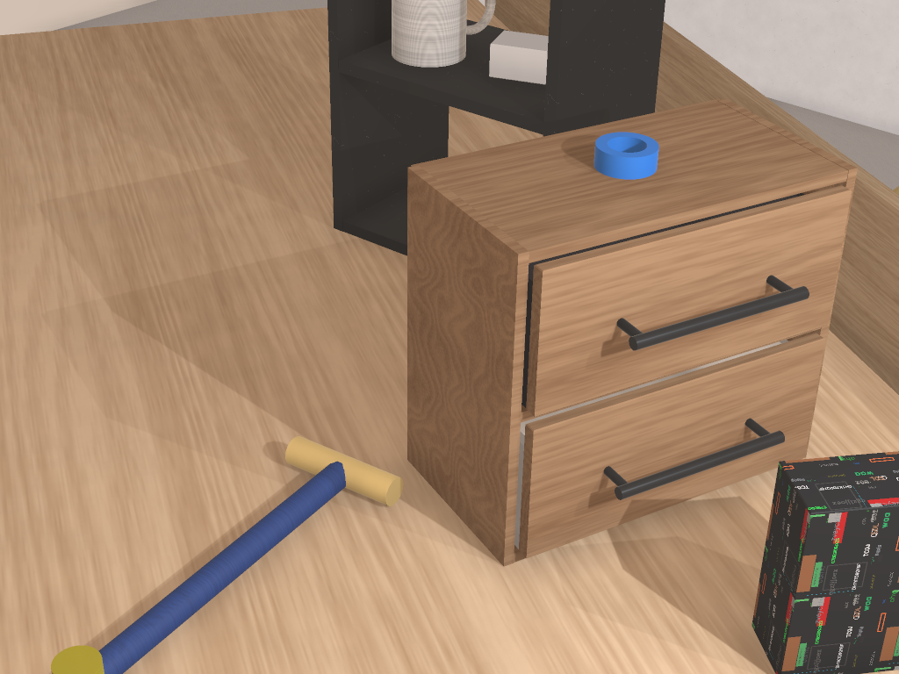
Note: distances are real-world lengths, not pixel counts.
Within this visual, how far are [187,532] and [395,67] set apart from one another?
606mm

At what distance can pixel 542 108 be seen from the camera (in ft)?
4.84

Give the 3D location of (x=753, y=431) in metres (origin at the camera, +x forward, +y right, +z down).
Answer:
(1.225, 0.260, 0.081)

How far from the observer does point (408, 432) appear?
1.29 metres

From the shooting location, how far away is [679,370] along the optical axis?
3.800ft

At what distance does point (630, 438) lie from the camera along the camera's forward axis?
1167 millimetres

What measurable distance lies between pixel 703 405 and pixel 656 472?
6.9 centimetres

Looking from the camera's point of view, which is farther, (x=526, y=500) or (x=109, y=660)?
(x=526, y=500)

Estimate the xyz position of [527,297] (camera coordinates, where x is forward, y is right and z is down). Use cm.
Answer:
(106.8, 5.8, -3.0)

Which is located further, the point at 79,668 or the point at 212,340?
the point at 212,340

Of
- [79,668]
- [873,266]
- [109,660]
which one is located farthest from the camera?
[873,266]

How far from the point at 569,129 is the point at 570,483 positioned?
45.0 cm

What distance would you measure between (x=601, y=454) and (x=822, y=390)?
0.36m

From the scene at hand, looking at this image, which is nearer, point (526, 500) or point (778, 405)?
point (526, 500)

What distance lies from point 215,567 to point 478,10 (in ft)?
4.85

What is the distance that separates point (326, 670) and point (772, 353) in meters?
0.46

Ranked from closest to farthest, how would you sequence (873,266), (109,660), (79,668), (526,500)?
(79,668), (109,660), (526,500), (873,266)

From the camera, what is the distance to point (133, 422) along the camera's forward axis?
1.35m

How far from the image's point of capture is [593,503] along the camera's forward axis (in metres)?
1.18

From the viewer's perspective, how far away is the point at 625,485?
114.5 cm

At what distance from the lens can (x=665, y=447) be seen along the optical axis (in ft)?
3.92

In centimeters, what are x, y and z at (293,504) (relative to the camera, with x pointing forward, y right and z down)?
(120.6, -13.1, 14.1)

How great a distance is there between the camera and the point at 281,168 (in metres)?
1.85
